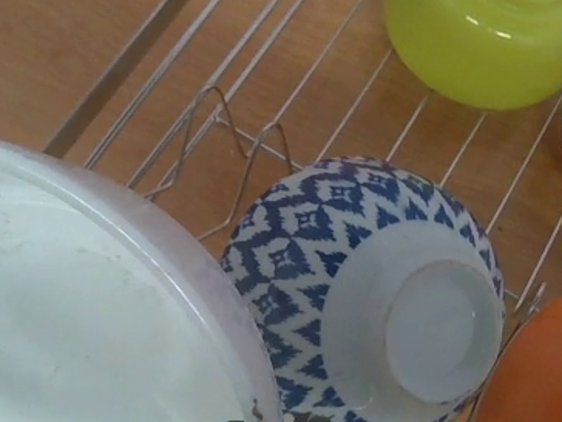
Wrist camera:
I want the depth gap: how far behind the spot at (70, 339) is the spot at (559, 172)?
approx. 21.1 cm

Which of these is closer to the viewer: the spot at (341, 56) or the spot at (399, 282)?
the spot at (399, 282)

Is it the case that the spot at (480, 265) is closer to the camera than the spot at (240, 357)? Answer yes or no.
no

